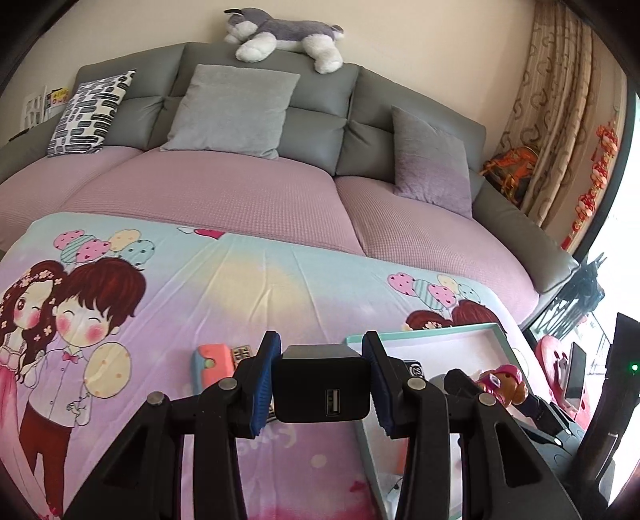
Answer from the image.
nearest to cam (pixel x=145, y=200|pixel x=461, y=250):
Pixel x=145, y=200.
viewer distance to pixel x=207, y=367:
200 millimetres.
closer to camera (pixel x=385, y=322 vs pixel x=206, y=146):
Pixel x=385, y=322.
